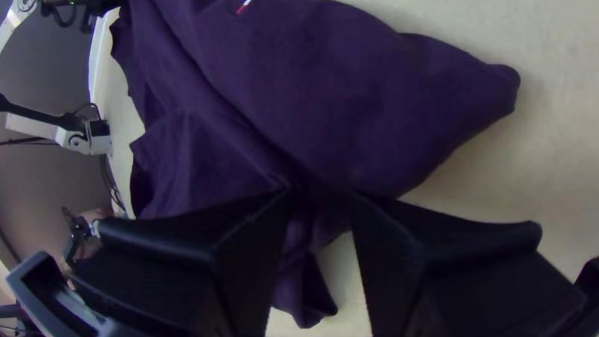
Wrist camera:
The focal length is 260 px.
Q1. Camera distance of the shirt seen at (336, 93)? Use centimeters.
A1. 10.8

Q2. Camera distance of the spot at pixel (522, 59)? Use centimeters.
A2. 7.6

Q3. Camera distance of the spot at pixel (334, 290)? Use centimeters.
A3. 17.0

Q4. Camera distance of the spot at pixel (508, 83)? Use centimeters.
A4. 7.0

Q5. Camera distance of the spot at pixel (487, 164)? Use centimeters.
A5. 9.9

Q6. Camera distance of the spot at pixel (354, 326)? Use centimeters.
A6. 17.0

